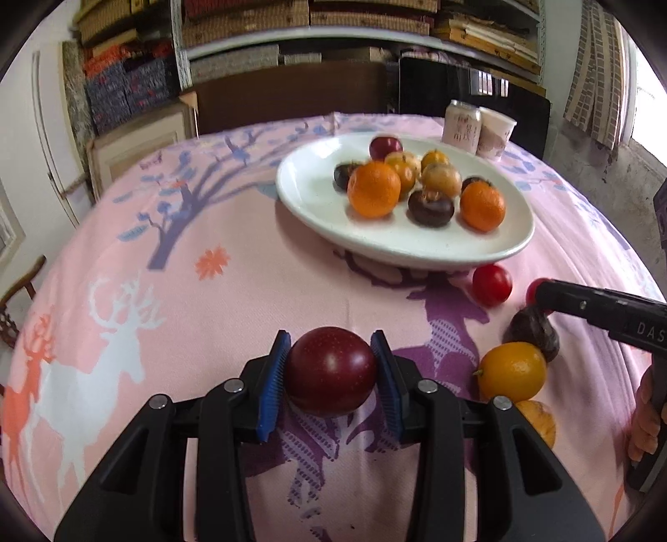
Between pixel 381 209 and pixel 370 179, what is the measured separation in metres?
0.03

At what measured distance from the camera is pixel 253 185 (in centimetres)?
27.2

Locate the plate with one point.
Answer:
(317,208)

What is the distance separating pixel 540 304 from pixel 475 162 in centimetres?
22.3

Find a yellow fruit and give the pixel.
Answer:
(540, 421)

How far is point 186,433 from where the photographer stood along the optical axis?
0.203 ft

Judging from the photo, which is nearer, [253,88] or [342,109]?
[253,88]

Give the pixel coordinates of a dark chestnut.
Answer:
(533, 333)

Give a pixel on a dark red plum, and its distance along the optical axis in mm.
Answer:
(331, 371), 92 mm

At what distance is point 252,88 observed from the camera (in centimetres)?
82.3

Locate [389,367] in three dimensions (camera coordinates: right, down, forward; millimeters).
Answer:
(23, 35, 91)

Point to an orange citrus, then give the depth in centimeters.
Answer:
(512, 371), 9.8 centimeters

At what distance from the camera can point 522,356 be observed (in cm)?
9.9

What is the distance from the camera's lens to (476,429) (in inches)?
2.47

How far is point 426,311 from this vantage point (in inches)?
6.20

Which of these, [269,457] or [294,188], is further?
[294,188]

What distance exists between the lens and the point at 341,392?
90mm

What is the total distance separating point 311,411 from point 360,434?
0.04m

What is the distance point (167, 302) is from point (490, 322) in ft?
0.77

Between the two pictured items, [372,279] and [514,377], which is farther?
[372,279]

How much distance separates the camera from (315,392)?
9.1 centimetres

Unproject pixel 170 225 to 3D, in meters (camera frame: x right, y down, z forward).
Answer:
(-0.170, -0.052, 0.233)
